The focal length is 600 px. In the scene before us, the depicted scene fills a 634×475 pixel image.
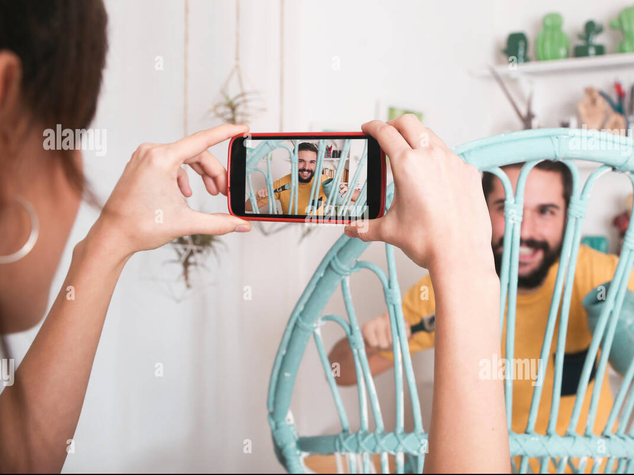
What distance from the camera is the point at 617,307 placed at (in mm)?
665

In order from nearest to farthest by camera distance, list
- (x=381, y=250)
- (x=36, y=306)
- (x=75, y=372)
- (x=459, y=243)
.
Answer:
(x=459, y=243), (x=75, y=372), (x=36, y=306), (x=381, y=250)

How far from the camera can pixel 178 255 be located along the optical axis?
1.31 metres

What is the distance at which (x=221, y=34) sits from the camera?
56.2 inches

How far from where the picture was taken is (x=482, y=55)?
7.84 feet

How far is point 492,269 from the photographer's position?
48 centimetres

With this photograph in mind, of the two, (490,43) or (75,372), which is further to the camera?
(490,43)

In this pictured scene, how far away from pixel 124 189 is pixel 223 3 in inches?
37.1

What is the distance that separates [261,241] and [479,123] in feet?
4.15

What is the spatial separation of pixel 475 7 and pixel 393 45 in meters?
0.64

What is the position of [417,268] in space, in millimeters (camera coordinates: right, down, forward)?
(330, 101, 1940)

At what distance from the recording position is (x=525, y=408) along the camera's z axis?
129cm

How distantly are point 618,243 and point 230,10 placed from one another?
5.14 ft

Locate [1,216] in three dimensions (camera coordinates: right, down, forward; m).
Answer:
(-0.47, -0.03, 0.92)

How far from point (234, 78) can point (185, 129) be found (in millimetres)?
231

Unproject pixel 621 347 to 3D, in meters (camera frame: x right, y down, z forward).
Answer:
(0.48, 0.17, 0.93)

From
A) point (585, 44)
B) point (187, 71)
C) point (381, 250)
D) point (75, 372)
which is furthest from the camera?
point (585, 44)

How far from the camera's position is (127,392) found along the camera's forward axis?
1244 mm

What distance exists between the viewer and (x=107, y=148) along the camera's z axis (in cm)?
118

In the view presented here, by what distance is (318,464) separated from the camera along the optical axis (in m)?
1.44

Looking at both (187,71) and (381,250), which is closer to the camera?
(187,71)

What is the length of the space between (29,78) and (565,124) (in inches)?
78.7

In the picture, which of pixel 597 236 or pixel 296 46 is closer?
pixel 296 46
